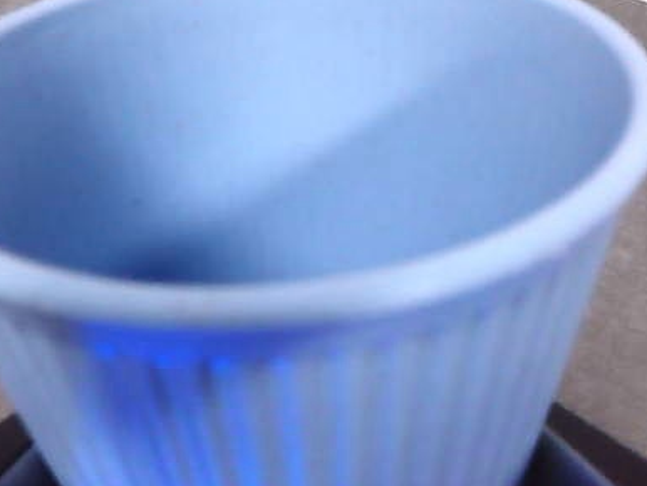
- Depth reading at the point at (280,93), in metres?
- about 0.116 meters
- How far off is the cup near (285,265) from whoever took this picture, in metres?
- about 0.131 meters
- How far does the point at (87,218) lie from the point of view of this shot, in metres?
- about 0.109 meters
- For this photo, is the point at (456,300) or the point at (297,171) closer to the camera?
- the point at (456,300)
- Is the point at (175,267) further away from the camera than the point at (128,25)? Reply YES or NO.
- YES
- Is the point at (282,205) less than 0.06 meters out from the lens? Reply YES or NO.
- NO
